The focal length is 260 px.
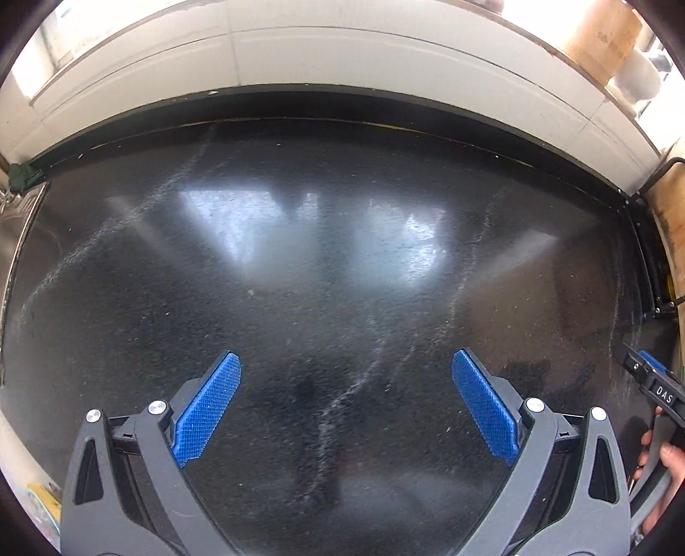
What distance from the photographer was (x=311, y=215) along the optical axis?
258 millimetres

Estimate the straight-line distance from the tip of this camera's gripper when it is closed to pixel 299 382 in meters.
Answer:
0.098

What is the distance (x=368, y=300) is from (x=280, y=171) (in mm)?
173

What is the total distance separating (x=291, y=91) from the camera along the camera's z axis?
0.779 feet

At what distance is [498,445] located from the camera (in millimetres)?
65

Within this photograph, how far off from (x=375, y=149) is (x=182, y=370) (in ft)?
1.050

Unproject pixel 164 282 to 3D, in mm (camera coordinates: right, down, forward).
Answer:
(-181, 3, 223)

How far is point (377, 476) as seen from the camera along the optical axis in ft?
0.594

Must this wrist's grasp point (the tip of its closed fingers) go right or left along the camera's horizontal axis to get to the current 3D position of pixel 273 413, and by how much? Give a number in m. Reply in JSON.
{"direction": "left", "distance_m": 0.059}

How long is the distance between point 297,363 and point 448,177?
26.9 cm

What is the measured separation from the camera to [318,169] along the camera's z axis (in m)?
0.278

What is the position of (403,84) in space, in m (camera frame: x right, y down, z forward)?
(0.066, -0.214, 0.227)

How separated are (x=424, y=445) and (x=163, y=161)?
0.448 meters

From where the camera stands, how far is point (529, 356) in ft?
0.731

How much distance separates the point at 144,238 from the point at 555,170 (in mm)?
558

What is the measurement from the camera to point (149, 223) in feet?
0.795

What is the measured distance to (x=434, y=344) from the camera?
0.737 ft

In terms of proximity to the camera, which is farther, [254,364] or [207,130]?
[207,130]

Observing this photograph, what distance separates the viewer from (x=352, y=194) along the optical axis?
26.9 cm

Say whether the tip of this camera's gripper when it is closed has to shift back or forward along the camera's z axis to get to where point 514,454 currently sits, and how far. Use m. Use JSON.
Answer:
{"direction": "back", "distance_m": 0.076}

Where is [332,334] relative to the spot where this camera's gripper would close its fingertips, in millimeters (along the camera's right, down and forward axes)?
(-10, 12, 91)

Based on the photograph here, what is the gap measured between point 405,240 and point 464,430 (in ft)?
0.642

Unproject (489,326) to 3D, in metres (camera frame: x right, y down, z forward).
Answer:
(0.146, 0.047, 0.233)

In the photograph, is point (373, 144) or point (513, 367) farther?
point (373, 144)

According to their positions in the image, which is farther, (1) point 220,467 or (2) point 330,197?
(2) point 330,197
